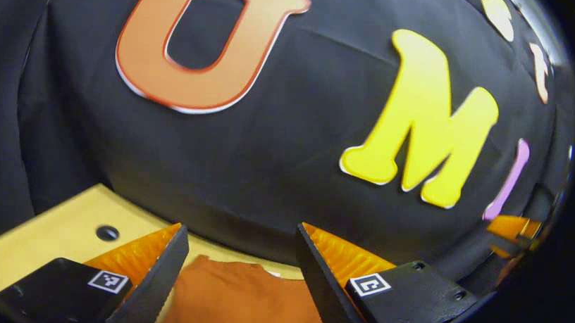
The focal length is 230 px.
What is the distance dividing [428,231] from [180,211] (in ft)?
1.898

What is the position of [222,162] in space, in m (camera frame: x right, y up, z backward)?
(-0.101, -0.004, -0.341)

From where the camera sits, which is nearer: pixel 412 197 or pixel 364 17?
pixel 364 17

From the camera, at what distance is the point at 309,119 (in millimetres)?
310

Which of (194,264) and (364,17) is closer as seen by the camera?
(364,17)

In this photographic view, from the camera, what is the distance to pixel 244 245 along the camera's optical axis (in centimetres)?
46.7

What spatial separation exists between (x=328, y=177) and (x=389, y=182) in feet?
0.392

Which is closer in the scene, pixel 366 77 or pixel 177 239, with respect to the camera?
pixel 177 239

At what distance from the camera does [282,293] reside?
0.427m

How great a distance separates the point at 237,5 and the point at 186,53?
0.111m

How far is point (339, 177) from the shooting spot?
0.353 meters

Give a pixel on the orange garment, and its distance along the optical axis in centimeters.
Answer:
[239, 308], 36.5 centimeters

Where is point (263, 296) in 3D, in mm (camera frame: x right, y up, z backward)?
(-35, -339, -410)

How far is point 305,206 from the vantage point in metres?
0.380

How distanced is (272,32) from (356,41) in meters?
0.118

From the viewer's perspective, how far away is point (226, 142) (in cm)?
32.5

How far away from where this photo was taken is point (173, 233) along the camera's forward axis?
122mm

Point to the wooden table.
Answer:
(32,245)

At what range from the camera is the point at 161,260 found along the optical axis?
0.092 m
